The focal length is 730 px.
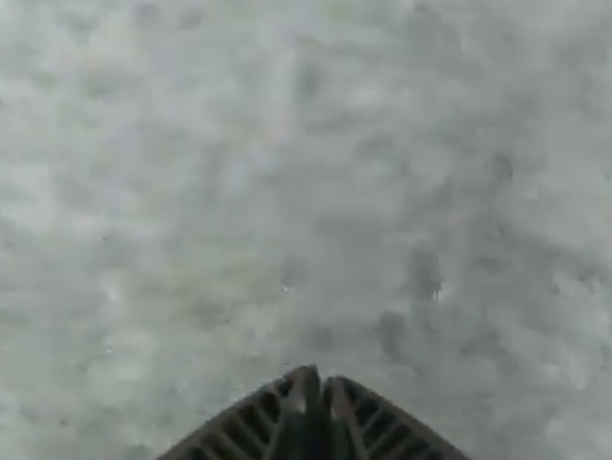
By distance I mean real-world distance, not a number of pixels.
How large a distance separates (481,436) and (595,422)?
25mm

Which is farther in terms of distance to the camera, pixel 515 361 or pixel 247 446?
pixel 515 361

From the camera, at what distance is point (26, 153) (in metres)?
0.145

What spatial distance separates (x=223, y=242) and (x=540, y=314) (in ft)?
0.221

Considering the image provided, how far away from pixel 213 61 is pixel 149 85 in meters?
0.014

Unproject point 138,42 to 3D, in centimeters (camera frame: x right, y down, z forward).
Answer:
(-3.4, -3.8, 15.3)

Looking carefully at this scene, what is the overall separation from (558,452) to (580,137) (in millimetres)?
69

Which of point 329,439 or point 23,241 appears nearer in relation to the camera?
point 329,439

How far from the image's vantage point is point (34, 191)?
14.4 centimetres

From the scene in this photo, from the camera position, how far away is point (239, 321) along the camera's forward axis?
5.59 inches

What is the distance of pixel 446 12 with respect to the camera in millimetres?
162

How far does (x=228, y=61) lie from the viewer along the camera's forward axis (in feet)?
0.505

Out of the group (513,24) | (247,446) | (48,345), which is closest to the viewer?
(247,446)

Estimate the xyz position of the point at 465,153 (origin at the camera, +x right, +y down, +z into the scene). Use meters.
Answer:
(0.034, -0.017, 0.156)

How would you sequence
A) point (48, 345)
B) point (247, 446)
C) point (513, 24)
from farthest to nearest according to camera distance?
point (513, 24) → point (48, 345) → point (247, 446)

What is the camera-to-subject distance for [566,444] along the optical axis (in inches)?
5.68

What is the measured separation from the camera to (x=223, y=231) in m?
0.146

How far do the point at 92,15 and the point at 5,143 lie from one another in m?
0.031

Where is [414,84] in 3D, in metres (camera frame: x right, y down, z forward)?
(0.023, -0.031, 0.158)

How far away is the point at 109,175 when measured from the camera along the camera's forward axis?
14.6 cm

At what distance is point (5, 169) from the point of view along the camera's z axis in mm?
144

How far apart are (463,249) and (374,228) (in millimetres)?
20

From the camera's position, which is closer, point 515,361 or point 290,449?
point 290,449
